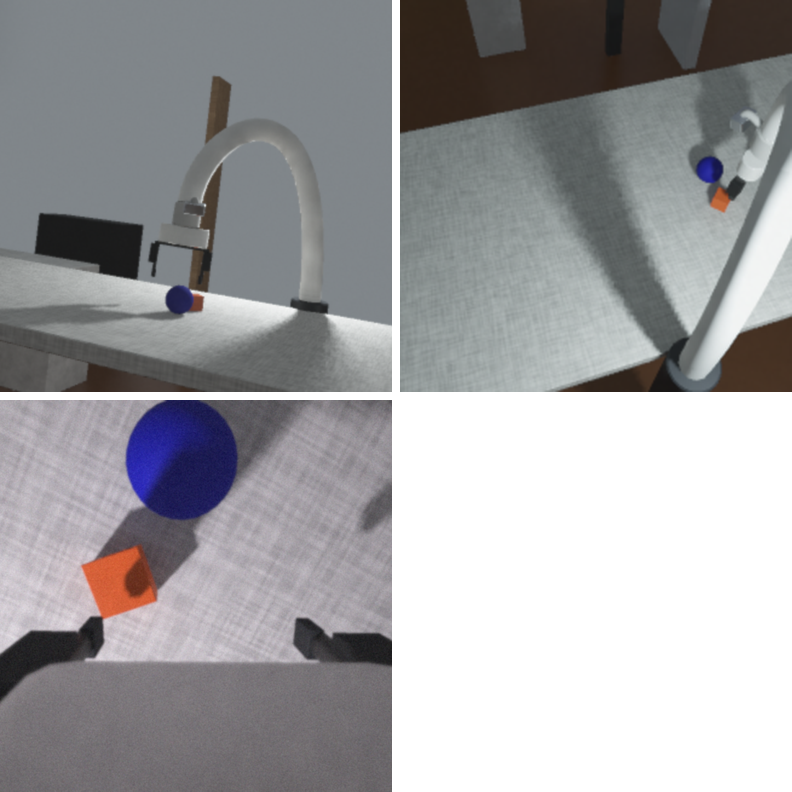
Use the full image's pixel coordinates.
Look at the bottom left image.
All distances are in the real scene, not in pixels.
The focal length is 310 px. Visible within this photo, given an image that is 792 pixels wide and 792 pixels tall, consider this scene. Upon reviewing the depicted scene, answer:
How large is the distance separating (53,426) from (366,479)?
0.628 feet

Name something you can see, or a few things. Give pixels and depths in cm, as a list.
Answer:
- ball [181, 459]: 13.2 cm
- cube [121, 581]: 16.4 cm

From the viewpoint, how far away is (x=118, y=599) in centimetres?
16.5

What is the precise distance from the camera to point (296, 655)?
219mm

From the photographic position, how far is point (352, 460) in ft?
0.643

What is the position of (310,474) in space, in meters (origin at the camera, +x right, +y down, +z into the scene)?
(0.070, -0.075, 0.195)

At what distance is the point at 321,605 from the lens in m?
0.213

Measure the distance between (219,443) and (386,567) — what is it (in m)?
0.147

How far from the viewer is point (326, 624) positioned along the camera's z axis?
216mm

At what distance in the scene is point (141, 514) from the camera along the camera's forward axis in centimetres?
18.8

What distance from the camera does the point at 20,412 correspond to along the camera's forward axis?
17.0cm

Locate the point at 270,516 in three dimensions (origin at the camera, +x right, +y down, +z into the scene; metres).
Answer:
(0.046, -0.050, 0.197)

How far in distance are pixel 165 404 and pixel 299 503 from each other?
0.337 ft

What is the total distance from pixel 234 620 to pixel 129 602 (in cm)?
7.6

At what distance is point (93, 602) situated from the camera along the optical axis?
196mm
